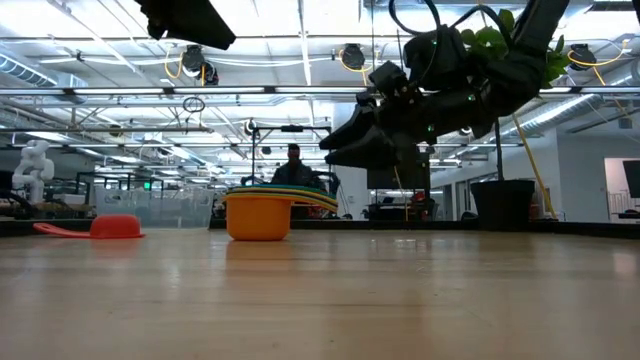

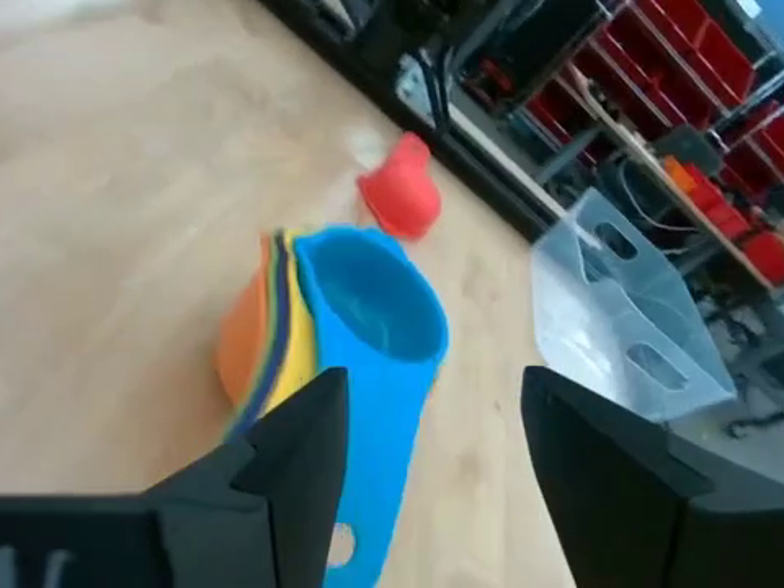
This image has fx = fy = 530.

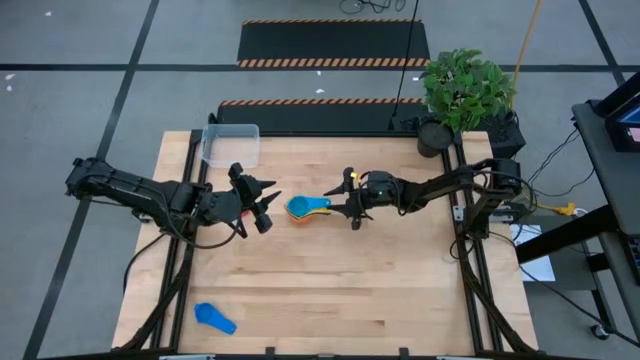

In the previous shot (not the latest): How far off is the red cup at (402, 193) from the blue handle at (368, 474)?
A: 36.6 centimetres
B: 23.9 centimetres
B

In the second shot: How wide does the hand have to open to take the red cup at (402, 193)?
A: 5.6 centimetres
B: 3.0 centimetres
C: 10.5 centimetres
A

